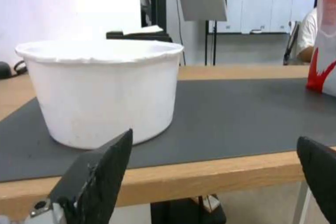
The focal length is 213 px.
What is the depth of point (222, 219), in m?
1.287
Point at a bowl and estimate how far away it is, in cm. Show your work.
Pixel: (103, 96)
Endpoints: (36, 95), (175, 92)
Apparent size = sqrt((175 - 36)**2 + (95 - 92)**2) = 139 px
Physical size ~ 18.6 cm
Depth = focal length * physical size / apparent size = 213 * 18.6 / 139 = 28.5 cm
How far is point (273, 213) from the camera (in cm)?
143.8
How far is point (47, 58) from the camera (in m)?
0.230
